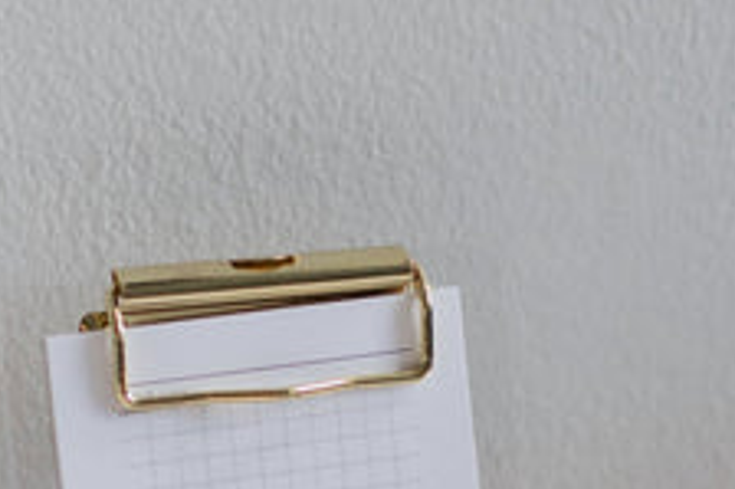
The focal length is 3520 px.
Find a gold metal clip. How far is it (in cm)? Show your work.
Location: (251, 297)
Opposite edges: (86, 329), (428, 306)
Apparent size = √((428 − 86)² + (329 − 306)²) = 343 px
Real size ≈ 6.7 cm
Depth = focal length × real size / apparent size = 3520 × 6.7 / 343 = 68.8 cm
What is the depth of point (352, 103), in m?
0.716
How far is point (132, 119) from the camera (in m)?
0.704
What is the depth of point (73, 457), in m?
0.679
